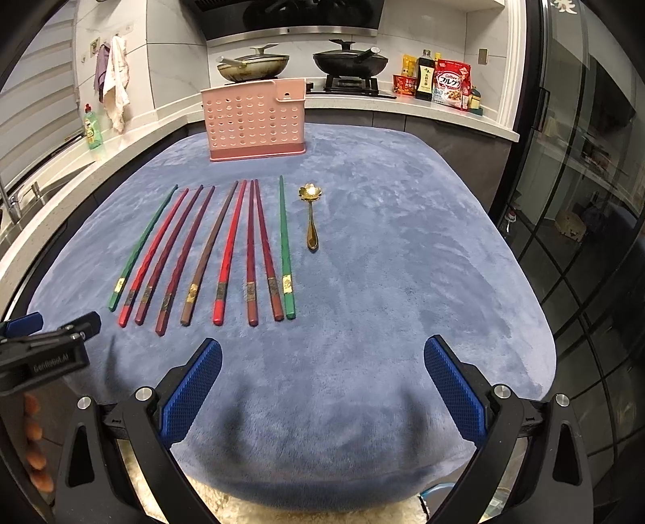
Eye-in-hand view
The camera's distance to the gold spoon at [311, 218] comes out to 0.276 m.
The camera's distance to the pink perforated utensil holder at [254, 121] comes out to 0.363 m.
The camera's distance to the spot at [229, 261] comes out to 0.224 m.
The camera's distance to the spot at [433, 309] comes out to 0.196 m.
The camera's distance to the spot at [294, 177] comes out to 0.349 m.
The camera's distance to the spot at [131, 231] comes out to 0.264 m.
